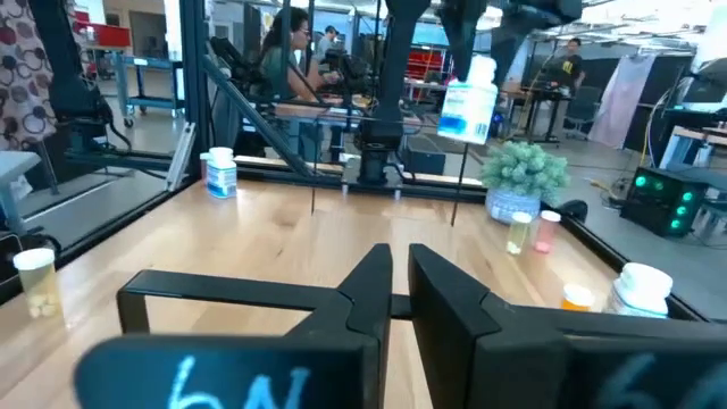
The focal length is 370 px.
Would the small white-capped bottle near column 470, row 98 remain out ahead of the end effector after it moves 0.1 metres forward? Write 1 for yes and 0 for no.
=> 1
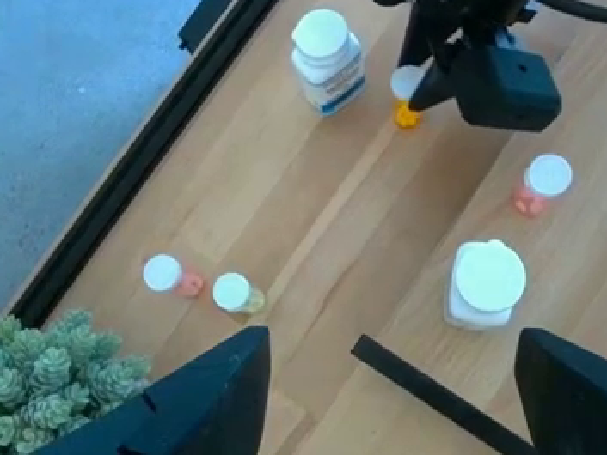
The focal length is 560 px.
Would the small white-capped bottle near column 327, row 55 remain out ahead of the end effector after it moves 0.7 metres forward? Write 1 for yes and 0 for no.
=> 0
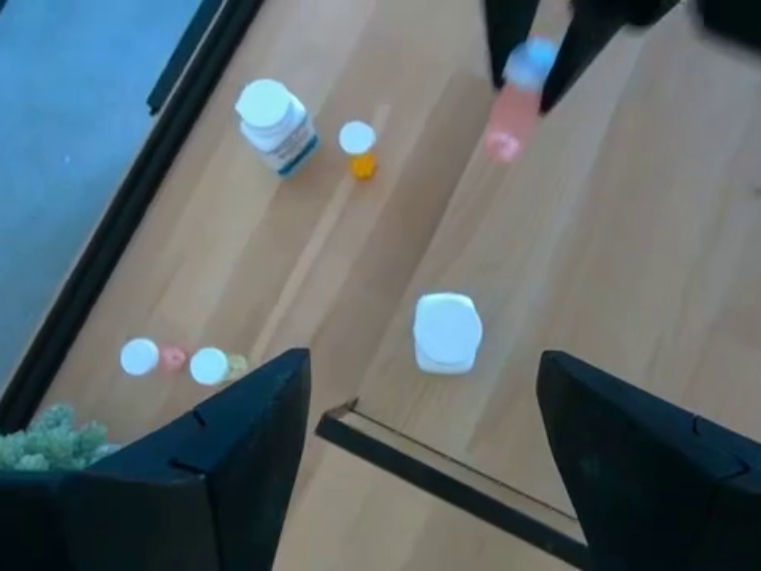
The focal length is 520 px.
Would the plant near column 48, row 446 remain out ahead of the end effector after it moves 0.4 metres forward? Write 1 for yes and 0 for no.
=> 0
